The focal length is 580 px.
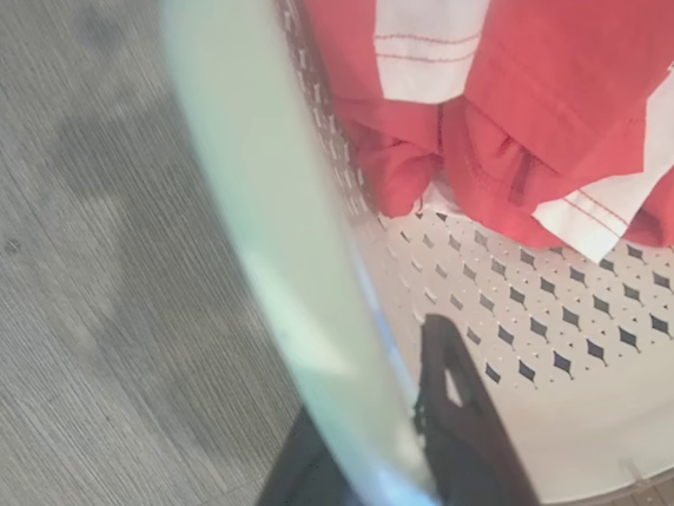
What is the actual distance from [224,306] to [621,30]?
325mm

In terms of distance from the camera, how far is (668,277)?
0.196 metres

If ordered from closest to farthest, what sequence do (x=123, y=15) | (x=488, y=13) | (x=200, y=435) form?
(x=488, y=13), (x=123, y=15), (x=200, y=435)

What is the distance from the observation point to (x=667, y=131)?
0.188 meters

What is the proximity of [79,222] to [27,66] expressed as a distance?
0.099 meters

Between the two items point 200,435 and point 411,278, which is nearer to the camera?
point 411,278

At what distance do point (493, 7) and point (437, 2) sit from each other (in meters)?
0.016

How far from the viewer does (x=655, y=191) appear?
0.199m

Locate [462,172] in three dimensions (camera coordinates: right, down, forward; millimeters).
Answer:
(42, -27, 188)

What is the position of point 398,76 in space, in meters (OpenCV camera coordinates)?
(0.018, -0.052, 0.169)

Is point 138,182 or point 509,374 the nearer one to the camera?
point 509,374

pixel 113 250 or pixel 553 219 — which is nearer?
pixel 553 219

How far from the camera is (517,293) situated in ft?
0.651

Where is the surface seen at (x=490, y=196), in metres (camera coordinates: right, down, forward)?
(0.052, -0.019, 0.191)

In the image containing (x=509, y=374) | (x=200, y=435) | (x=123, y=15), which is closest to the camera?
(x=509, y=374)

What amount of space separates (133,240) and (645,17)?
341 millimetres

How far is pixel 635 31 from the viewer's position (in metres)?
0.155

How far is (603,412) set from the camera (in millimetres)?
176

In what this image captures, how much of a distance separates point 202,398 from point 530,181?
1.073ft

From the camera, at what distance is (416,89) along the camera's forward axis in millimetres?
172

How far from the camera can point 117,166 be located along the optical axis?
15.50 inches

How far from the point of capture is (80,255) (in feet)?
1.337

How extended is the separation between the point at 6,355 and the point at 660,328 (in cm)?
41.4
